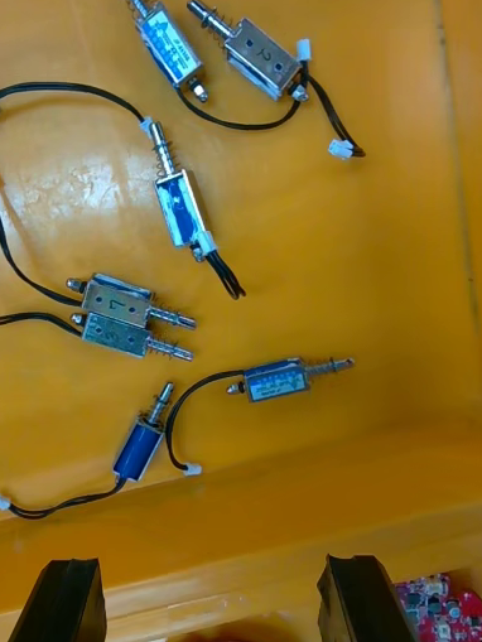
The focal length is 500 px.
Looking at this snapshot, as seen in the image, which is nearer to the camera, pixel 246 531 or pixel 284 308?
pixel 246 531

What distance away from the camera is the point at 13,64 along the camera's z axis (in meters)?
0.207

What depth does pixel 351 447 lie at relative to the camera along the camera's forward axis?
9.93 inches

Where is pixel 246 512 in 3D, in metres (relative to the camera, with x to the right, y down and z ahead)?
(0.002, 0.086, 0.219)

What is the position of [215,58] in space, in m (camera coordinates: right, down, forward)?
(-0.011, -0.112, 0.215)

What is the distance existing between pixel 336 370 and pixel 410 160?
10.2 cm

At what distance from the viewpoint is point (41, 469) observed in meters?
0.245

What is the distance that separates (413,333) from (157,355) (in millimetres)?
126

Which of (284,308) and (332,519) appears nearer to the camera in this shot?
(332,519)

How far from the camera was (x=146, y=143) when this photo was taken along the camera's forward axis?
0.717ft

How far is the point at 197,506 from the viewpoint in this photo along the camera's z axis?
231mm

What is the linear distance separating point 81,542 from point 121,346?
0.093m

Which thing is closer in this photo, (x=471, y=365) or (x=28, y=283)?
(x=28, y=283)

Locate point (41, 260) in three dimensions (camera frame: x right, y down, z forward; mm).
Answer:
(-92, -28, 225)

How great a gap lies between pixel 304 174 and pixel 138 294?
0.303ft

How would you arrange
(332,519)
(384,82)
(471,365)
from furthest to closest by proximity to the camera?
(471,365) > (384,82) > (332,519)

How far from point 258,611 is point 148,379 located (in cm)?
11.3

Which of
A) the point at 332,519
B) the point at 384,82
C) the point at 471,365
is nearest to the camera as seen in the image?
the point at 332,519

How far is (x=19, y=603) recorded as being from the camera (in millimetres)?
192

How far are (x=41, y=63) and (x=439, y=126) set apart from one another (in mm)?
176

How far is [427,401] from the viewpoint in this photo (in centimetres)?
25.6

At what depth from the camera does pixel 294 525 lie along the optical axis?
0.204 metres

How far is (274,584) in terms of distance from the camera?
0.196 meters
